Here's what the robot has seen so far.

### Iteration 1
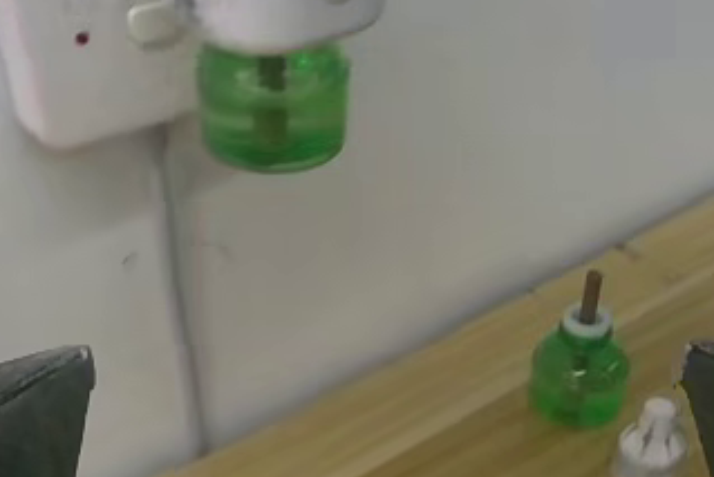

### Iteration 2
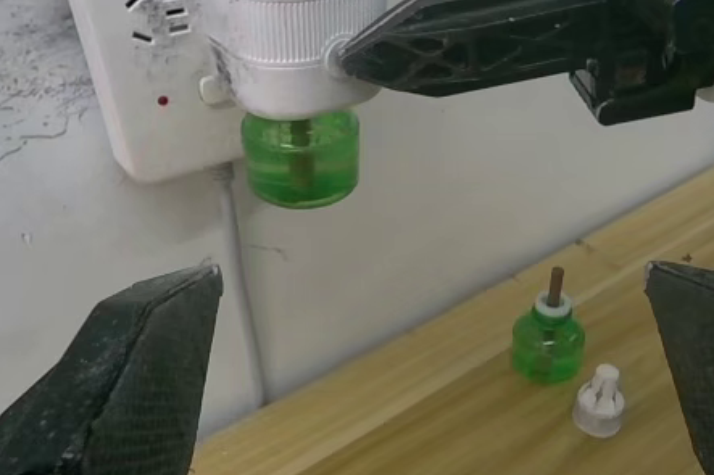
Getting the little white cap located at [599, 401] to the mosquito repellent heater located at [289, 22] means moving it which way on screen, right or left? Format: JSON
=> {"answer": "left"}
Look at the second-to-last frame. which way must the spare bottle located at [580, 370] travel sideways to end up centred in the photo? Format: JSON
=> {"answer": "left"}
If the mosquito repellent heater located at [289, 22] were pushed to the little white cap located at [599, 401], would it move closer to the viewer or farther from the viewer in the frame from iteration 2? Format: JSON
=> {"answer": "farther"}
